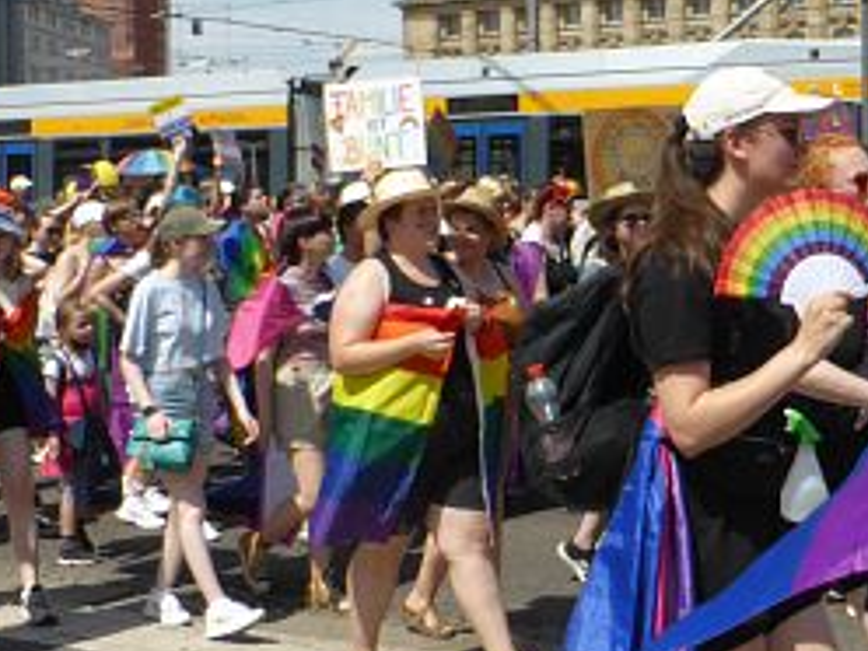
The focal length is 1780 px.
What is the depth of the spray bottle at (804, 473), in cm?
342.0
